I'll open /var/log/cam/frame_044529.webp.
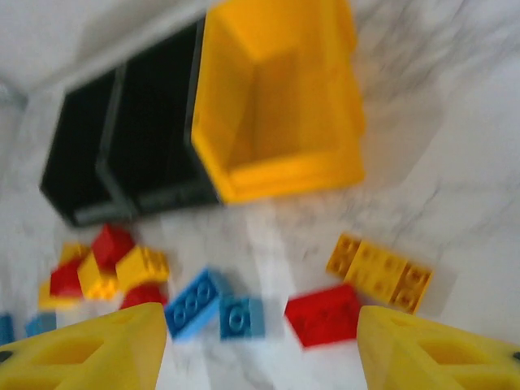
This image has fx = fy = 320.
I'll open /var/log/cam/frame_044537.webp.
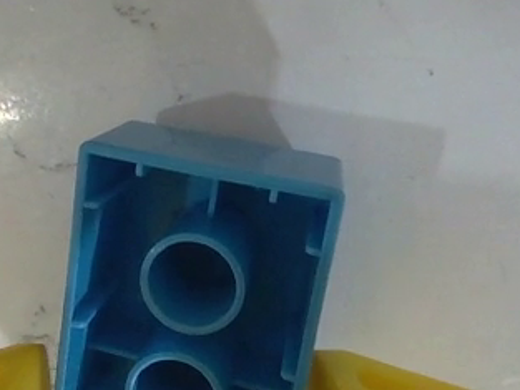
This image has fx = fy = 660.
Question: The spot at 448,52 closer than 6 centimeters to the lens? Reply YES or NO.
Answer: NO.

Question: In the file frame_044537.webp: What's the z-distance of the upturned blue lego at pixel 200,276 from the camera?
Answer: Roughly 9.0 centimeters.

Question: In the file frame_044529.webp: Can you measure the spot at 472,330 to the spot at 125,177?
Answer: I get 31.8 centimeters.

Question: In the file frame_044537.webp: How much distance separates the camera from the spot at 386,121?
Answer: 9.6 centimeters, roughly.

